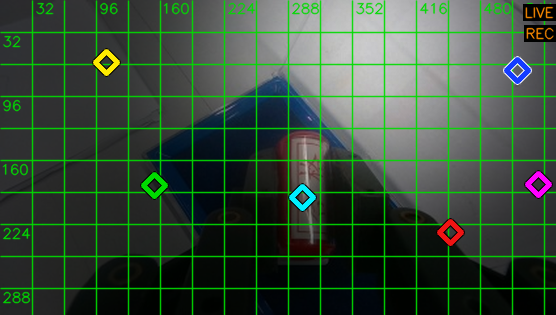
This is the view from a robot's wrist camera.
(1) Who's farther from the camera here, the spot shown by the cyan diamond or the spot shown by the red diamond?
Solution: the spot shown by the red diamond
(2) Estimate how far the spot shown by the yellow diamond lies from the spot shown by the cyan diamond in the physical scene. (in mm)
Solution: 154 mm
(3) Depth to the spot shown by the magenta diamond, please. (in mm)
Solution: 166 mm
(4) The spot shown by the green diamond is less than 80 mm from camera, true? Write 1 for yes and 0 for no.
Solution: 0
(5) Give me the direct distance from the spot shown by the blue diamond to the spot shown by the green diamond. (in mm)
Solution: 250 mm
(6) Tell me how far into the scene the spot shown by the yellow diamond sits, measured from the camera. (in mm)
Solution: 171 mm
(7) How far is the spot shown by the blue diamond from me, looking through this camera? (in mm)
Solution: 199 mm
